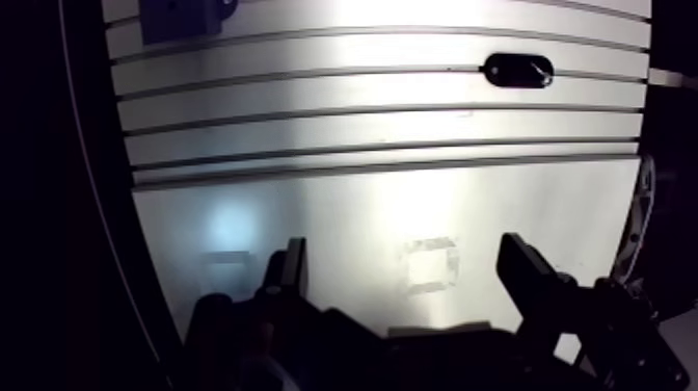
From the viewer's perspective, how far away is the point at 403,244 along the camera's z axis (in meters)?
0.563

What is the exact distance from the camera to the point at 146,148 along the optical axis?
0.492m

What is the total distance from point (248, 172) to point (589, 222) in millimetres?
542

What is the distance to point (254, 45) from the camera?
0.447 m

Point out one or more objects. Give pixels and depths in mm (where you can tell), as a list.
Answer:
- bolt [518, 70]: 454 mm
- blue block [177, 16]

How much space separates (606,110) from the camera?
19.68 inches

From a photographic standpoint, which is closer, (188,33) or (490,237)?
(188,33)

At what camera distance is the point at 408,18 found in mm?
440

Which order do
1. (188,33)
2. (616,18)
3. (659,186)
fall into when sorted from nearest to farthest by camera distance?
1. (188,33)
2. (616,18)
3. (659,186)

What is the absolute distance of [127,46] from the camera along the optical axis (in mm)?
433

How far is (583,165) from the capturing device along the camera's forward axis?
1.703 ft

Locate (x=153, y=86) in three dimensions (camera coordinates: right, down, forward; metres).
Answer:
(-0.231, -0.144, 0.459)

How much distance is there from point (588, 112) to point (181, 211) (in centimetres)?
60.8

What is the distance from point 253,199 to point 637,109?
2.033 ft

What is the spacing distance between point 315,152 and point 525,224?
336 mm

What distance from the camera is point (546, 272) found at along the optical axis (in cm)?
13.3

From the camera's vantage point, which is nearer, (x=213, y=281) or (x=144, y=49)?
(x=144, y=49)

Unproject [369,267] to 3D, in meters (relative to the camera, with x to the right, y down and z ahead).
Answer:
(0.052, 0.099, 0.577)
